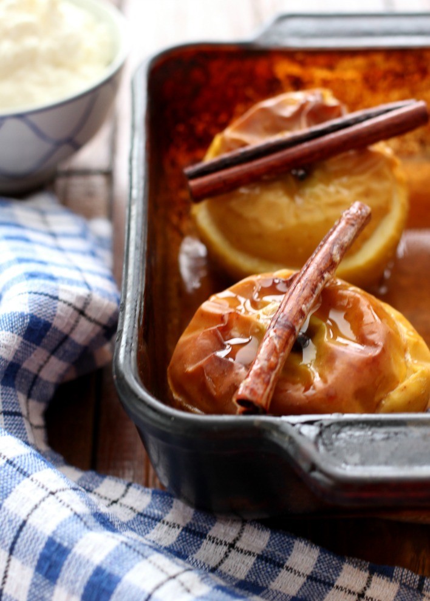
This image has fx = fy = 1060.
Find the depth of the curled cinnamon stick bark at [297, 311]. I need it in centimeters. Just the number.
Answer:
29.9
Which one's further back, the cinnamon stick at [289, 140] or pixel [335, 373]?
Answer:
cinnamon stick at [289, 140]
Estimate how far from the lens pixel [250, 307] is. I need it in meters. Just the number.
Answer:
0.316
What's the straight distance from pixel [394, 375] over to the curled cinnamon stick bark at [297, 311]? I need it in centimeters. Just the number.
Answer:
3.4
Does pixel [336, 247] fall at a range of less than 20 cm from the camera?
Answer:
No
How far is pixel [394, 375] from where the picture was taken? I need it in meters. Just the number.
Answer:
0.304
